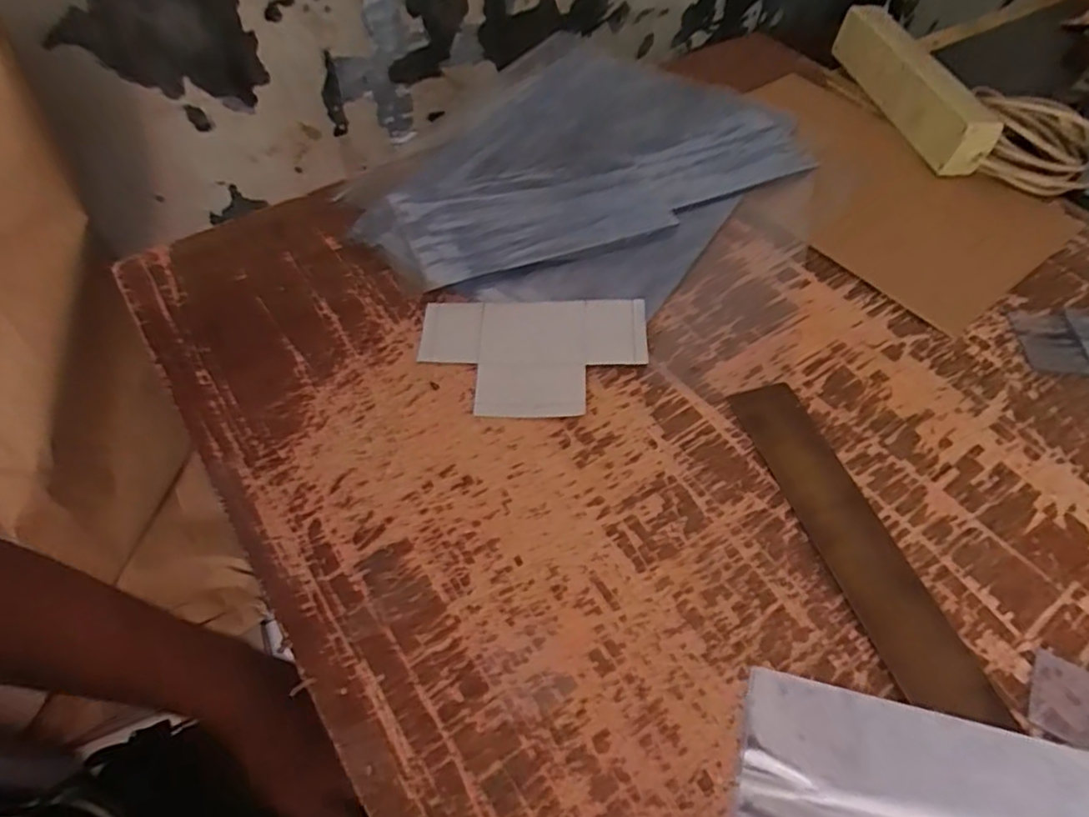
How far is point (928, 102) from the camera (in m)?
0.645
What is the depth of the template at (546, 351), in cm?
46.7
